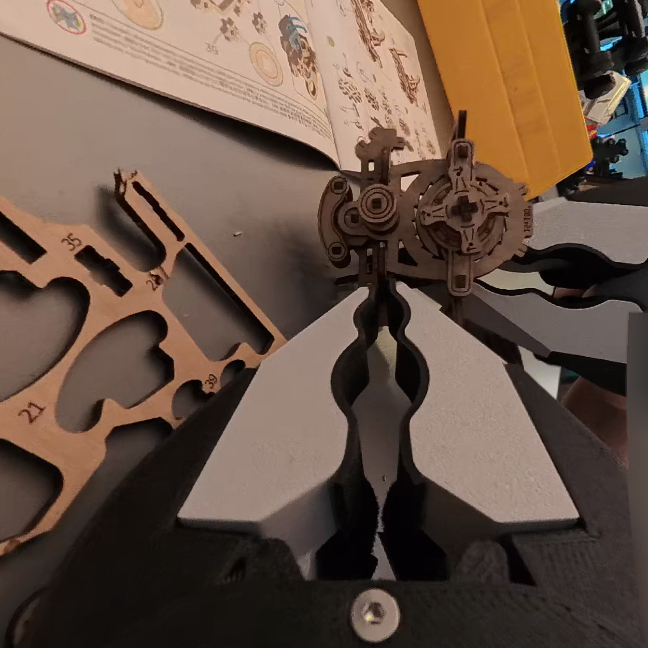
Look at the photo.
Give the depth of the spot at <506, 107> relative to the camera.
Answer: approx. 13.3 in
Give the depth of the spot at <199, 88> relative to the camera.
Answer: approx. 5.3 in
Give the depth of the spot at <36, 458> relative to the camera.
Answer: approx. 3.5 in
Give the depth of the spot at <10, 529> relative to the camera.
Answer: approx. 3.3 in
Give the depth of the spot at <16, 68> relative to the camera.
Answer: approx. 4.0 in
